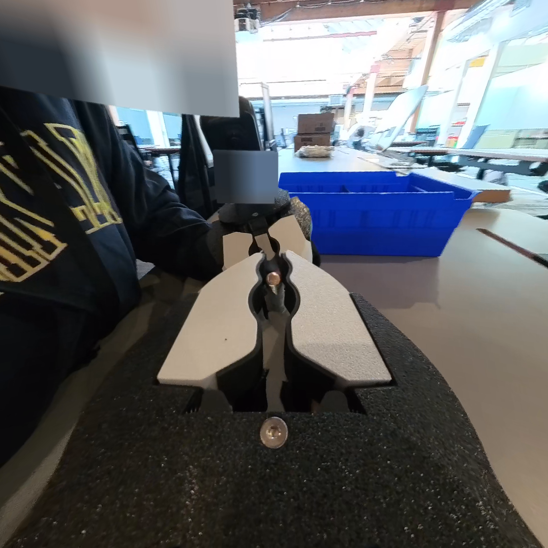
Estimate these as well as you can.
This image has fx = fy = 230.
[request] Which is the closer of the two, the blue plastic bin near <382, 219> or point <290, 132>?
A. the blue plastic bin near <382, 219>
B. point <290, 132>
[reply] A
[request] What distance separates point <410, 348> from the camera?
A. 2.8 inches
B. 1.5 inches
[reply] A
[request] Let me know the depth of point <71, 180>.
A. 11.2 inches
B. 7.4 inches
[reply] B
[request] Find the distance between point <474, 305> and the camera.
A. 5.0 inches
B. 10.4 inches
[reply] B
